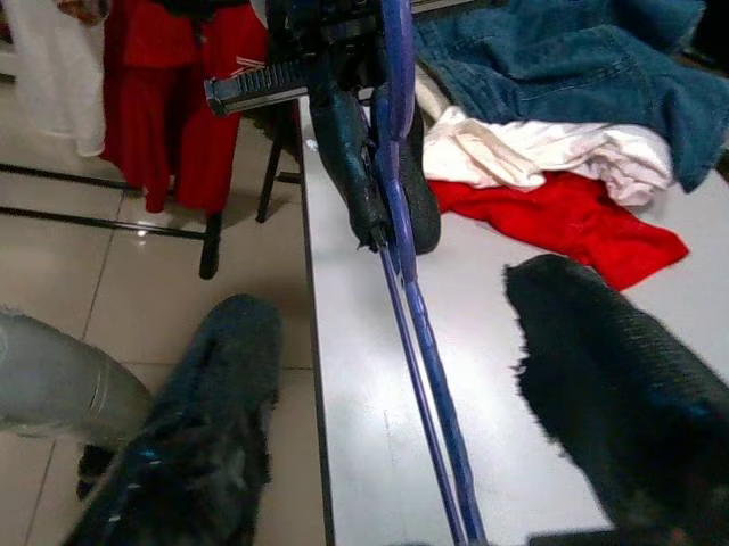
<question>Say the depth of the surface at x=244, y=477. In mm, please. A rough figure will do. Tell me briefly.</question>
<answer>Depth: 68 millimeters.</answer>
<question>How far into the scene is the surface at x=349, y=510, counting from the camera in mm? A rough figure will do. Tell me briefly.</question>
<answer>Depth: 281 millimeters.</answer>
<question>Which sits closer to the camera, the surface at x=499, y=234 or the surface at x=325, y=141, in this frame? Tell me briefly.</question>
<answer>Pretty sure it's the surface at x=325, y=141.</answer>
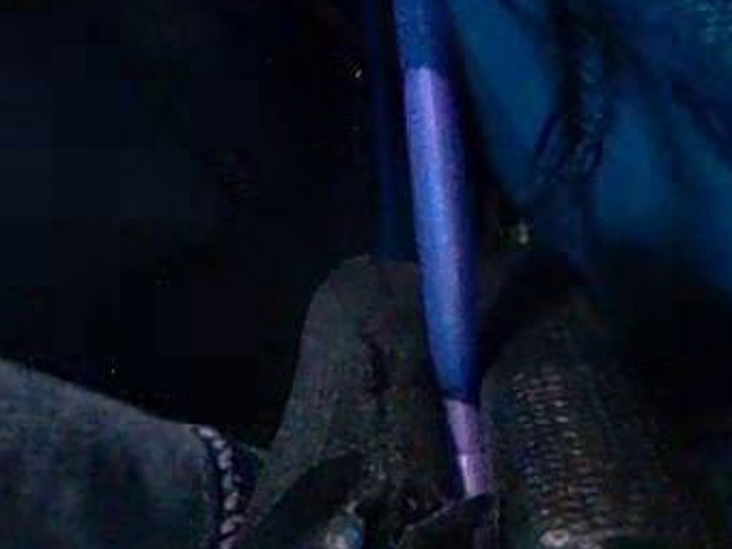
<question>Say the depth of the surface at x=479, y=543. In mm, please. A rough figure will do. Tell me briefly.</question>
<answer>Depth: 64 millimeters.</answer>
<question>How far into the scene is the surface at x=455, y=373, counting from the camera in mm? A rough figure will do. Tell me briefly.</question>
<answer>Depth: 74 millimeters.</answer>
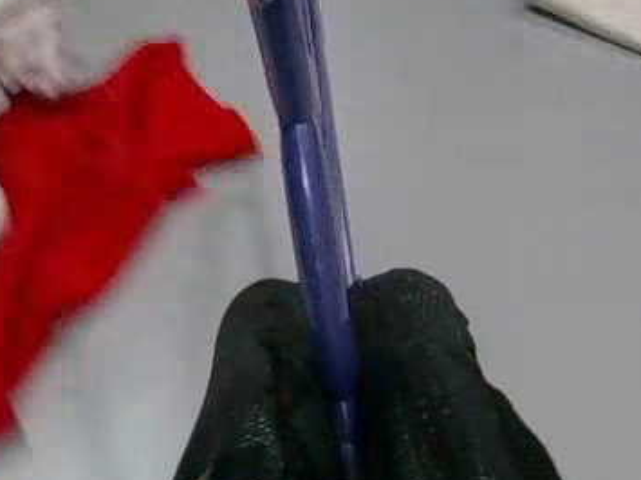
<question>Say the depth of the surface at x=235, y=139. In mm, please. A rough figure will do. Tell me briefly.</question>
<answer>Depth: 412 millimeters.</answer>
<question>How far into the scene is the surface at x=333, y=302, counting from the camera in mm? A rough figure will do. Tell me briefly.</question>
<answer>Depth: 79 millimeters.</answer>
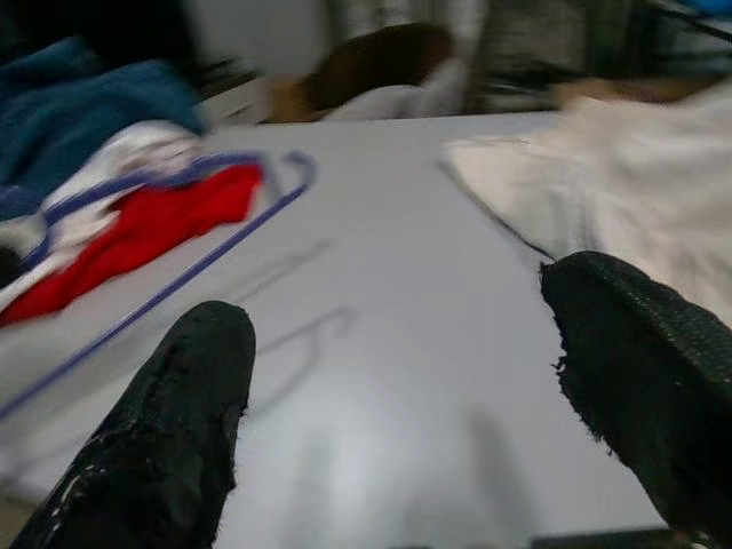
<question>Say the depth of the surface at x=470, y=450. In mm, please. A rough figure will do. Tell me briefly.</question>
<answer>Depth: 262 millimeters.</answer>
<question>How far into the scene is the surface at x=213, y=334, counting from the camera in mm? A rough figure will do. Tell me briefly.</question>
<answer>Depth: 80 millimeters.</answer>
